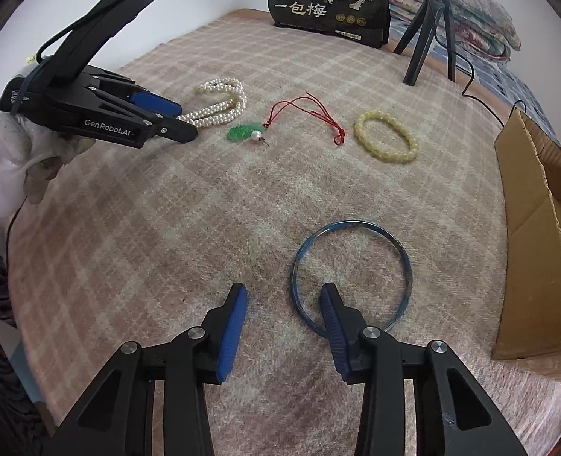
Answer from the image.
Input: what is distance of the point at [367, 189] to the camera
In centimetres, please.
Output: 14.5 cm
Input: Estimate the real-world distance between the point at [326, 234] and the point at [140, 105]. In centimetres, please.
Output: 20.6 cm
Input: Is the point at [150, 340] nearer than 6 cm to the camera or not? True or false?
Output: False
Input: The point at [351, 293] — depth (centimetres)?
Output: 11.6 cm
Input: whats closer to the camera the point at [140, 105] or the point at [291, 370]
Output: The point at [291, 370]
